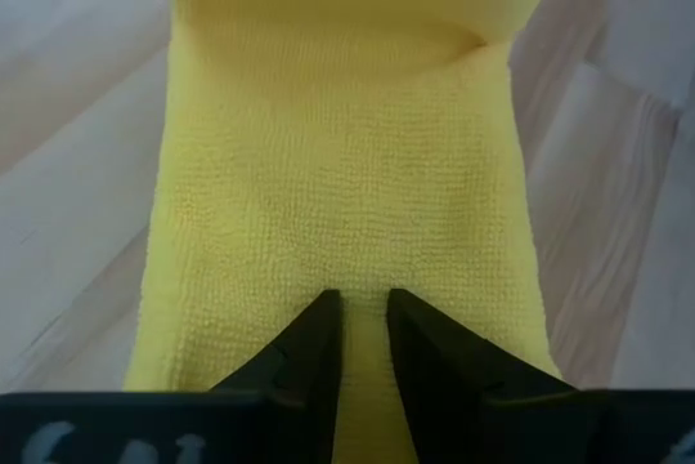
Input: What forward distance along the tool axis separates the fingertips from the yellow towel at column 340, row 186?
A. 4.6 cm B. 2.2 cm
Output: B
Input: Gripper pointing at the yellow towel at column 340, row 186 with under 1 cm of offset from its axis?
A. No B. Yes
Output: A
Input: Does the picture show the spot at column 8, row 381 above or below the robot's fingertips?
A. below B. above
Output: A
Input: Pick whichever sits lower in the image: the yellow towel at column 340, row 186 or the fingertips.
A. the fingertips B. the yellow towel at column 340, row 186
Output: A
